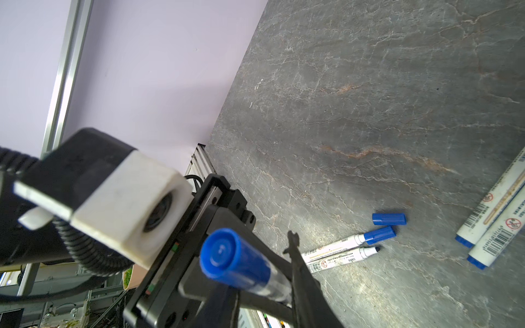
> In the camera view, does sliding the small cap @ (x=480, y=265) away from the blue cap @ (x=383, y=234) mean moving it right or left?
Right
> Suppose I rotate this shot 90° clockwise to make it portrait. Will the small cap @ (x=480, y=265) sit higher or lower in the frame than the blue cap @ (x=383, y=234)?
Lower
